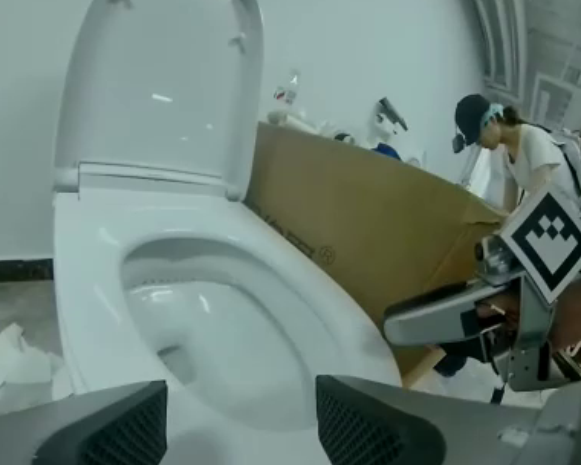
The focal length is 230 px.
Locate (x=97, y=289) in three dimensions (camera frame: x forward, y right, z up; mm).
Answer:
(155, -170, -49)

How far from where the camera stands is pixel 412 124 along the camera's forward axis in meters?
1.532

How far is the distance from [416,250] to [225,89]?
467mm

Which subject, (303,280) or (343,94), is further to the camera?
(343,94)

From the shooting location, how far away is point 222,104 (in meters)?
0.455

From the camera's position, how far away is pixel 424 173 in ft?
1.043

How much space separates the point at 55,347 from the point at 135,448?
65.3 centimetres

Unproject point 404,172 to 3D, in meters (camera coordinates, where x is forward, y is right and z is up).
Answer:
(0.336, 0.167, 0.089)

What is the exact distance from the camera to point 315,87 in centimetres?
87.9

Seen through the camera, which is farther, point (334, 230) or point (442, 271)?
point (334, 230)

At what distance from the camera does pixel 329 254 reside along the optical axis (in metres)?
0.404

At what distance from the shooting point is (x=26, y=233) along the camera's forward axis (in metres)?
0.415

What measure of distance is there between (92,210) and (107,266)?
0.127m

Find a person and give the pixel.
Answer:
[519,159]

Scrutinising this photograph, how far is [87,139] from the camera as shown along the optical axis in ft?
0.921

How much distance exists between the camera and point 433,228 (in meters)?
0.305

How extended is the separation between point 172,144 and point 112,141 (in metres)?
0.115

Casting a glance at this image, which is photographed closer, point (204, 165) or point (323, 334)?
point (323, 334)
